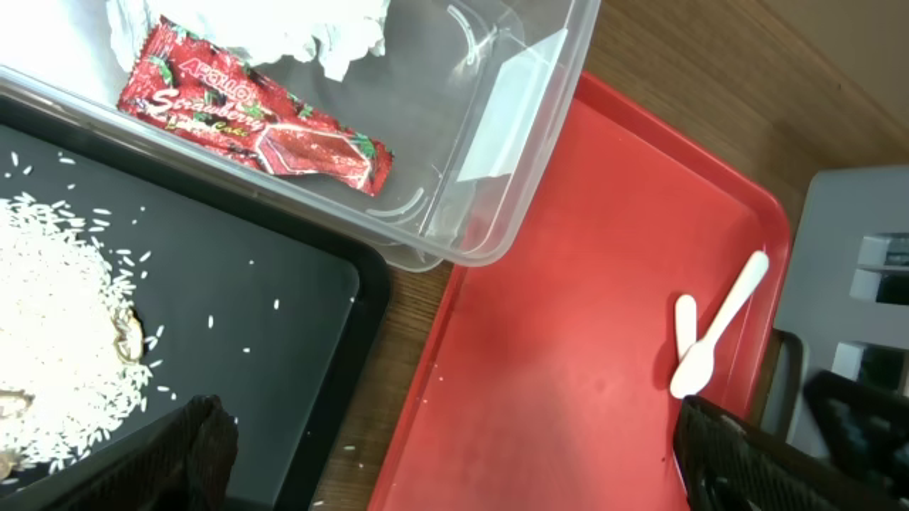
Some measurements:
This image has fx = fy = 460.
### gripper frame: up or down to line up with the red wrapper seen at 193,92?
up

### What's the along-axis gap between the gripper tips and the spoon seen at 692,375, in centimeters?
21.5

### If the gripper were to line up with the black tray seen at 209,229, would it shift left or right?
left

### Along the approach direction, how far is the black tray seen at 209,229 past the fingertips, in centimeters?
15.7

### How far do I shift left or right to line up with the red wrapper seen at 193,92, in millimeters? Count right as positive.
-134

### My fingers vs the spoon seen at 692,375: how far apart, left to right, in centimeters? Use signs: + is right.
18.9

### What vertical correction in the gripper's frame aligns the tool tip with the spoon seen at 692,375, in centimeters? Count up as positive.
-17.3

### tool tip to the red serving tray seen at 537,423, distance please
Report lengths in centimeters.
25.5

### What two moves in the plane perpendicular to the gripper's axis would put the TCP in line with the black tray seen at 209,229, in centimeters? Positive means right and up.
-13.2, -2.3

